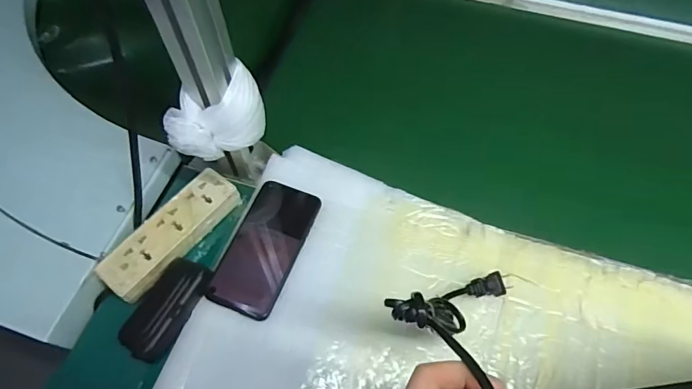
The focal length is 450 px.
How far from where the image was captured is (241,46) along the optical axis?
2.845ft

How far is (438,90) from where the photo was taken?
0.857 metres

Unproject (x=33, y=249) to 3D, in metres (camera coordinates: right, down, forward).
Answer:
(-0.363, 0.064, 0.520)

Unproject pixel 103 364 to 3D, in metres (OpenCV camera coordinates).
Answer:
(-0.249, 0.174, 0.459)

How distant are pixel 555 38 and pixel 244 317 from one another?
0.670 meters

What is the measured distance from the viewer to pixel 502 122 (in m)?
0.822

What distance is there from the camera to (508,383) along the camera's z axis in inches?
17.57

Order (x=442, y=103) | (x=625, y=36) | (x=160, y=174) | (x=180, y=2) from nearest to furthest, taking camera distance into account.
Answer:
1. (x=180, y=2)
2. (x=160, y=174)
3. (x=625, y=36)
4. (x=442, y=103)

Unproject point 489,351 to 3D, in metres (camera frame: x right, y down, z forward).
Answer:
(0.147, 0.161, 0.459)

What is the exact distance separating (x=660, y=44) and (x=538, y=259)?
1.454 feet

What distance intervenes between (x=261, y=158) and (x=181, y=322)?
0.211 metres

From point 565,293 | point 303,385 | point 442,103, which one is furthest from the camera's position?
point 442,103

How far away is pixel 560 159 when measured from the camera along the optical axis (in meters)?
0.776

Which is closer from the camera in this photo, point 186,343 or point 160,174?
point 186,343

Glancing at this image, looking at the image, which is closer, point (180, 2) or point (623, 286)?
point (180, 2)

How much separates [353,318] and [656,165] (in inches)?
21.68

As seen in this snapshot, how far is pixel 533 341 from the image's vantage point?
1.535ft

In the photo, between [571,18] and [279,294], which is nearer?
[279,294]

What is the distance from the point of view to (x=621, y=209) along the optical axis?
2.356ft

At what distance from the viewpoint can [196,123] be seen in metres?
0.439

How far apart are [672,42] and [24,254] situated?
0.929 meters

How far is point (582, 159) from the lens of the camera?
758 mm

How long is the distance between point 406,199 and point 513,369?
21.7cm
